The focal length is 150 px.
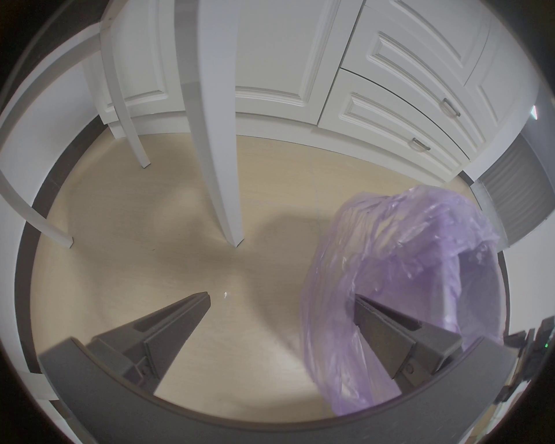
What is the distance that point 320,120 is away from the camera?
0.382 m

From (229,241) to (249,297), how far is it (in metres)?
0.107

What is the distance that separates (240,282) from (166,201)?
253mm

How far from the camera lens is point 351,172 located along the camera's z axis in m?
0.454

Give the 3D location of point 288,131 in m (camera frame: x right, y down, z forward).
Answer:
(0.035, -0.290, 0.429)

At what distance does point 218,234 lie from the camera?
0.944ft

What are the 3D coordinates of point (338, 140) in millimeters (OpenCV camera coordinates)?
(206, -277, 443)

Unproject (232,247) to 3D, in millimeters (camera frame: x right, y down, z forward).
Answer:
(-86, 47, 281)

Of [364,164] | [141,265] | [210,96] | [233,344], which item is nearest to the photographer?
[210,96]

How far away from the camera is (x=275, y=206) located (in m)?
0.342

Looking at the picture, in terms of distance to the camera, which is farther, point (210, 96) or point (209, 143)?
point (209, 143)

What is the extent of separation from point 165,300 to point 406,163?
87.6cm

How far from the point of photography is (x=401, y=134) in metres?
0.368

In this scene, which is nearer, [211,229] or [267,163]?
[211,229]

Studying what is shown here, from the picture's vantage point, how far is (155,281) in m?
0.221

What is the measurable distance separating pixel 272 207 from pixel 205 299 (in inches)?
10.65

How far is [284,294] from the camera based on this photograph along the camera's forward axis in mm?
258

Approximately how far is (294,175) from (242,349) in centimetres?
41.1

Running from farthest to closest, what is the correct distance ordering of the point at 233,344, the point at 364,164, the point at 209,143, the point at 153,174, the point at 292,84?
the point at 364,164 > the point at 153,174 > the point at 292,84 > the point at 233,344 > the point at 209,143

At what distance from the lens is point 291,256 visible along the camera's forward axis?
29.4 cm

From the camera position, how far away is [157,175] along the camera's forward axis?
1.077ft

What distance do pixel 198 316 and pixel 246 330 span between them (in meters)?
0.191

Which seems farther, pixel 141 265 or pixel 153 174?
pixel 153 174
